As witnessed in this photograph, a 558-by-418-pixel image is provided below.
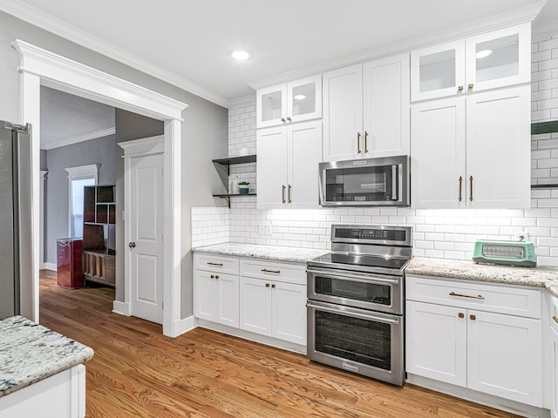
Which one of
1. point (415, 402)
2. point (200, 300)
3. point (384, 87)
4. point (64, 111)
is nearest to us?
point (415, 402)

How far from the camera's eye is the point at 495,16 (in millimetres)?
2262

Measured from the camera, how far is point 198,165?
11.9ft

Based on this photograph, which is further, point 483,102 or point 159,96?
point 159,96

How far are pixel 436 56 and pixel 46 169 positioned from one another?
26.4 ft

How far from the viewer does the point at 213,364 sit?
2.75 metres

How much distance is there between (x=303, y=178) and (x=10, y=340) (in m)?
2.44

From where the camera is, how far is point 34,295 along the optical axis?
1.93 meters

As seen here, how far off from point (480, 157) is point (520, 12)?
3.31ft

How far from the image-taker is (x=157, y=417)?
81.6 inches

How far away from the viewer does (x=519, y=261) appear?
2297mm

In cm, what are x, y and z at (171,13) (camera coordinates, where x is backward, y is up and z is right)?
(-223, 139, -76)

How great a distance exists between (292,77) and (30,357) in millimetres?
2977

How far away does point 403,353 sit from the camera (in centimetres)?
235

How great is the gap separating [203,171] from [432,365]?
9.57 feet

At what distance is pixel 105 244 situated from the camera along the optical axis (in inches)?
218

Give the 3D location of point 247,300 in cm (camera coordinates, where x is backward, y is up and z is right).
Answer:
(-314, -92, -32)

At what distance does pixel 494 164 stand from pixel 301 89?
6.07 ft

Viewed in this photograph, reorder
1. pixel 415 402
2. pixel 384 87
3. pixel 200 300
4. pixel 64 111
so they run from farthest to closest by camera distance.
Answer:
1. pixel 64 111
2. pixel 200 300
3. pixel 384 87
4. pixel 415 402

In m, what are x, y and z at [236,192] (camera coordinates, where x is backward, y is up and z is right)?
(-3.83, 0.21, -0.51)

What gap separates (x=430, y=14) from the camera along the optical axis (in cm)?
225

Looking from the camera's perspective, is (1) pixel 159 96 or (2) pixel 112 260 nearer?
(1) pixel 159 96

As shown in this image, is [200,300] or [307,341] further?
[200,300]
